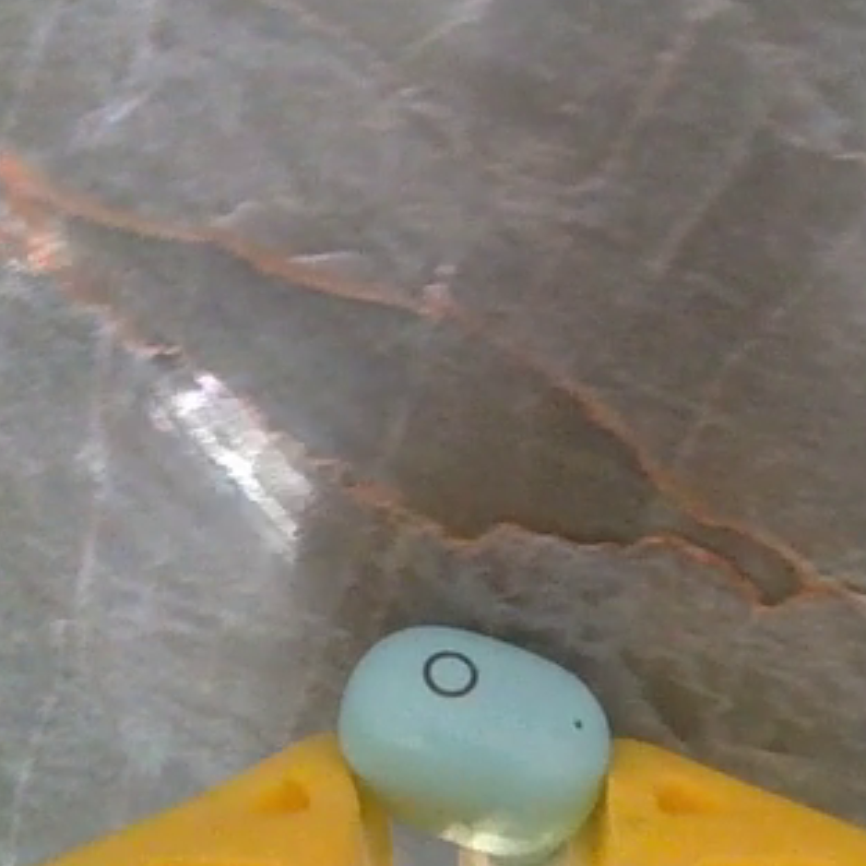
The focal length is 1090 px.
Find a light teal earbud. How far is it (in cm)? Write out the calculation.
Pixel: (477, 742)
Edge pixels: (388, 638), (568, 840)
Size in the image = √((568 − 388)² + (840 − 638)²) = 271 px
Physical size ≈ 2.1 cm
Distance from the camera = focal length × physical size ÷ size in the image = 1090 × 2.1 ÷ 271 = 8.4 cm
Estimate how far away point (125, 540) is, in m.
0.095
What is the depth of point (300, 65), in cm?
8.2
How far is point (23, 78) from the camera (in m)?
0.085
